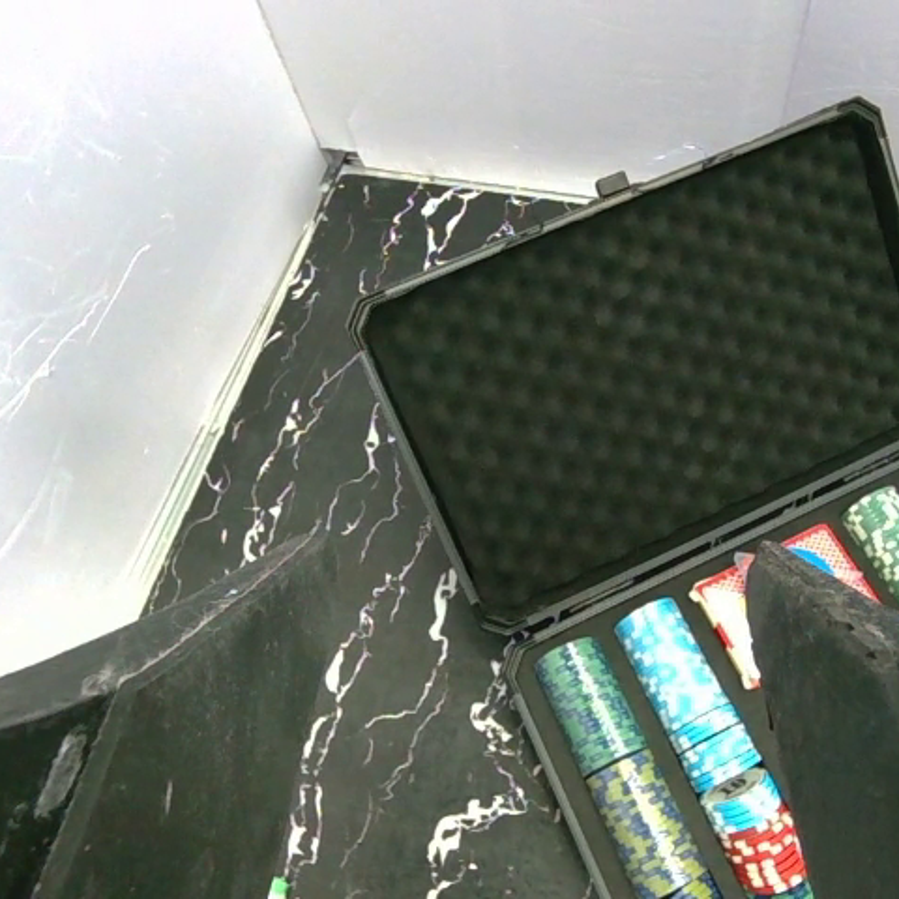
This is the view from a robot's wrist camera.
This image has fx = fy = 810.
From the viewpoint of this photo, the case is 490 mm away.
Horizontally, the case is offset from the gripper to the right.
